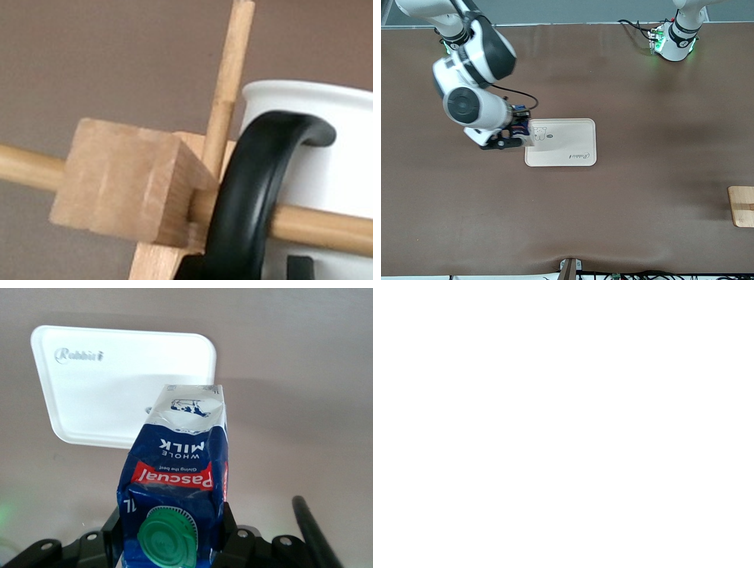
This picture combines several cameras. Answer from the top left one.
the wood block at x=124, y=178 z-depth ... 13.6 cm
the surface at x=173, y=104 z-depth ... 49.2 cm
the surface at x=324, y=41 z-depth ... 48.6 cm
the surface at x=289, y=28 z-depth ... 49.3 cm
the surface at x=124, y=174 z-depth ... 13.6 cm
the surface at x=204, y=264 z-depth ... 14.5 cm
